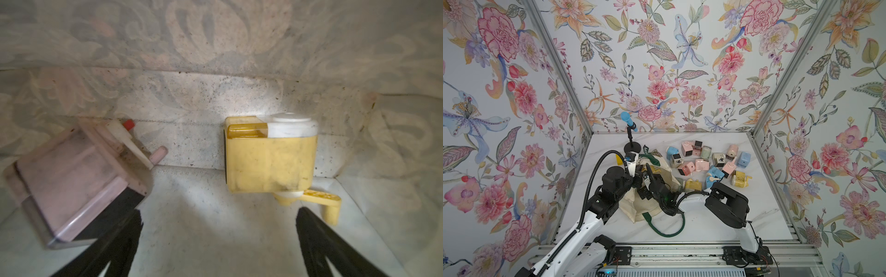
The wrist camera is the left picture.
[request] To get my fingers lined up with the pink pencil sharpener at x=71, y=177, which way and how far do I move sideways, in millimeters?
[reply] Left: 109 millimeters.
